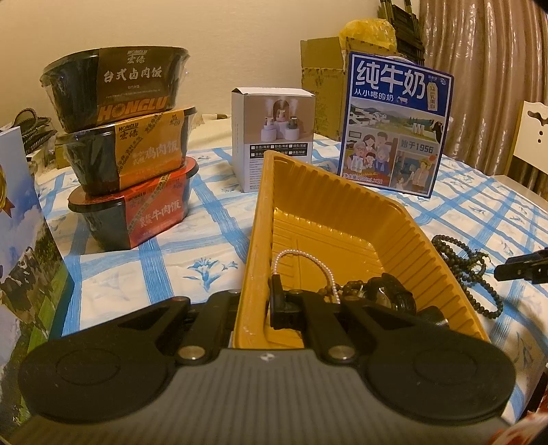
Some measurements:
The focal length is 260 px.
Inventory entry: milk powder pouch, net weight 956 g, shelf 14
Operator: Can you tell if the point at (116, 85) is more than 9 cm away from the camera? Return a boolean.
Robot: true
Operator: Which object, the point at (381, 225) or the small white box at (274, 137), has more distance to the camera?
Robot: The small white box at (274, 137) is farther.
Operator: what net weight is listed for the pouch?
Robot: 956 g
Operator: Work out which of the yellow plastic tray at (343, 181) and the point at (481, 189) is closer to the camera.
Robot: Looks like the yellow plastic tray at (343, 181).
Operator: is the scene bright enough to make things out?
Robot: yes, bright and mostly sharp
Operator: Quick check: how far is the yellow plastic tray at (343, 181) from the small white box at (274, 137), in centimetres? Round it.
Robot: That's roughly 17 cm.
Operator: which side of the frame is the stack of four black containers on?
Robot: It's on the left, but there are three containers in the stack, not four.
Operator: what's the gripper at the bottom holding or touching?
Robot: It looks to be gripping the near rim of the tan bin, with a finger either side.
